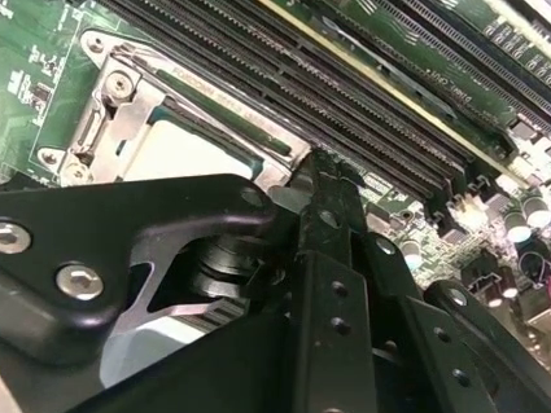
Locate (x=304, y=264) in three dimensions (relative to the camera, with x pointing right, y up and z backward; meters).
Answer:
(0.005, -0.011, -0.094)

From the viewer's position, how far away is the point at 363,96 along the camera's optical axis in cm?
16.3

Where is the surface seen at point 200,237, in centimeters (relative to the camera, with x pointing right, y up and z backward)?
(-1.5, -0.6, -10.6)

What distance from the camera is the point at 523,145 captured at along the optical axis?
172mm

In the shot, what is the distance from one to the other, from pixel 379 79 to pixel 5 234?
11.6cm

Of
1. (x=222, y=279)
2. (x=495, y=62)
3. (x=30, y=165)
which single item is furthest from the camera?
(x=30, y=165)

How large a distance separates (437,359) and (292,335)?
0.024 m

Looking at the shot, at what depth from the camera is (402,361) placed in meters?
0.088

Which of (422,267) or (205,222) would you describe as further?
(422,267)

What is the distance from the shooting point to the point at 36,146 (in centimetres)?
19.9

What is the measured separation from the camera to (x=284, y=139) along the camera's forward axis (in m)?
0.181

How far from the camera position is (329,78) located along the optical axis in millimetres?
162

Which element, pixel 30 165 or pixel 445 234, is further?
pixel 30 165

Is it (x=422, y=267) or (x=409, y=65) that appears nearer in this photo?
(x=409, y=65)

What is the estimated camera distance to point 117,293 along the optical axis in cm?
7.2

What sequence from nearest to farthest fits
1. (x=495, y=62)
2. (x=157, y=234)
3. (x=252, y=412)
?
(x=252, y=412) < (x=157, y=234) < (x=495, y=62)

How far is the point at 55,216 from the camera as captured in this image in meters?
0.079

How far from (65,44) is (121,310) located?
0.418ft

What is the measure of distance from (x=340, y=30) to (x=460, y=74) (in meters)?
0.041

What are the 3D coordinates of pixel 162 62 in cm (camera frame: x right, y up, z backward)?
(-3.6, 4.6, -16.6)

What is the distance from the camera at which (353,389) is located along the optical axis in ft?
0.228

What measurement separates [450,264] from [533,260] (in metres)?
0.032
